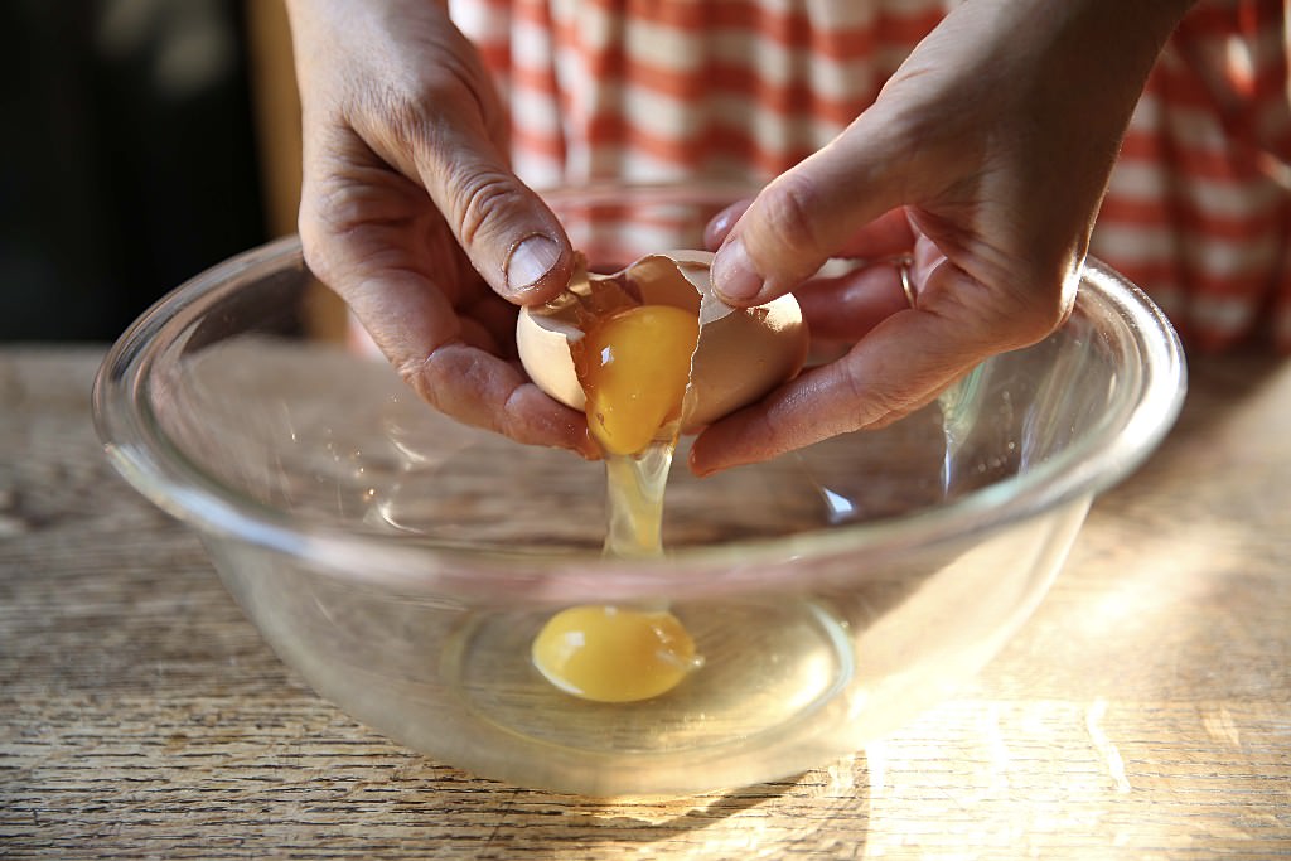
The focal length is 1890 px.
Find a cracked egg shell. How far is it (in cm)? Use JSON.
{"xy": [719, 343], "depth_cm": 42.3}
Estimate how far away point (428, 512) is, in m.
0.49
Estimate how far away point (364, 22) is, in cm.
46.5
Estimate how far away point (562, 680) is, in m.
0.42
